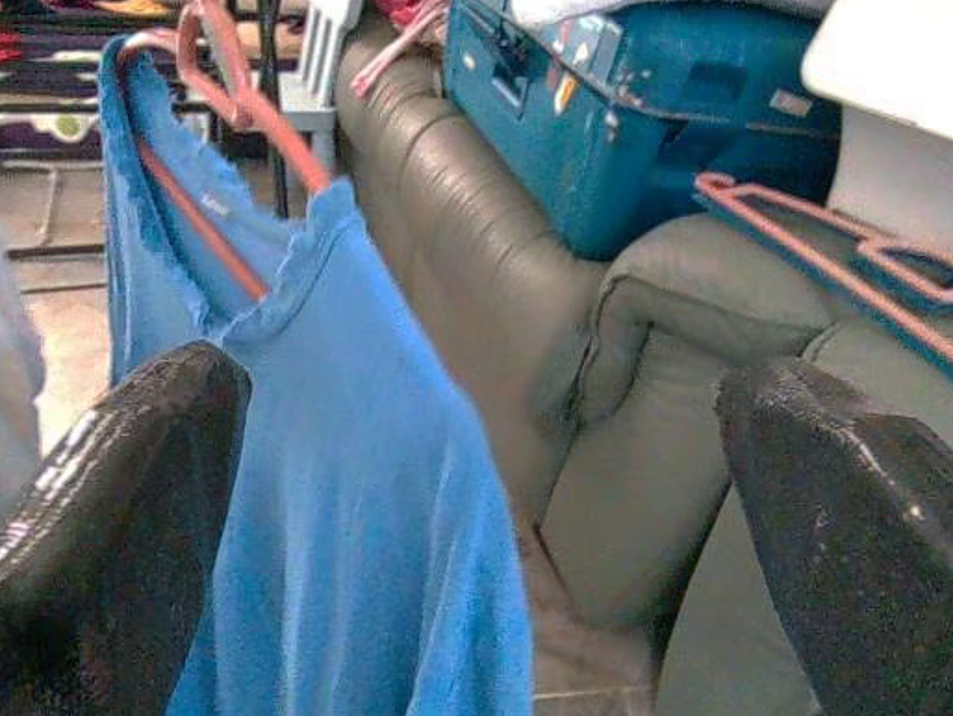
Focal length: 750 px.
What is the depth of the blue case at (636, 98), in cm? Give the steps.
Real size ≈ 25.9 cm
Edges: (598, 258), (660, 2)
Apparent size = √((660 - 598)² + (258 - 2)²) = 263 px
Distance = focal length · real size / apparent size = 750 · 25.9 / 263 = 73.9 cm
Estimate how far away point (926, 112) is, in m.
0.607
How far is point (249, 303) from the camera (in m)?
0.319
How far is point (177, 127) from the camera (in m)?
0.352
